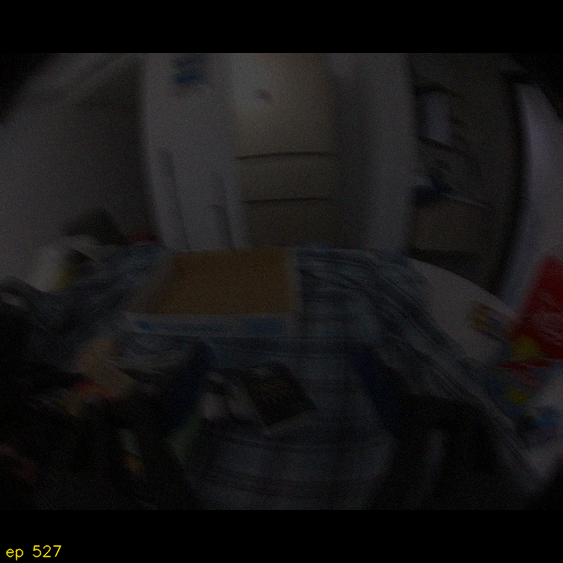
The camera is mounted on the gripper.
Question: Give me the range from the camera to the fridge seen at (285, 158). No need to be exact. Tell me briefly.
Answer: Maybe 953 mm.

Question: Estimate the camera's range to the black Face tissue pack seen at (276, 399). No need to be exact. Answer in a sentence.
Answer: The black Face tissue pack seen at (276, 399) sits about 160 mm away.

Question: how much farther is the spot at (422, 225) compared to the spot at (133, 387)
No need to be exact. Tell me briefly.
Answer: 979 mm more distance.

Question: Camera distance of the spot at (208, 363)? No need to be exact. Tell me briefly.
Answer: Around 102 mm.

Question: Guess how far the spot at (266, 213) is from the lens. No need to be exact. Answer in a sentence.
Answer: It's roughly 1120 mm from the lens.

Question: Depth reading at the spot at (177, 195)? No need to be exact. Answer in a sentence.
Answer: Its depth is about 1526 mm.

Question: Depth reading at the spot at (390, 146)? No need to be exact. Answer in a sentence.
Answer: I'd say 911 mm.

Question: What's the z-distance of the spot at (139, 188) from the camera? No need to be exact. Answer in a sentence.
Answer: It's about 2628 mm away.

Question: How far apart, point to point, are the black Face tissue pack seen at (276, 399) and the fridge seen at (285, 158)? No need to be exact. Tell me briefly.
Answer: 1085 mm or so.

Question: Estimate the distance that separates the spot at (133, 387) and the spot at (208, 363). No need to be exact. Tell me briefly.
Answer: Straight line: 144 mm.

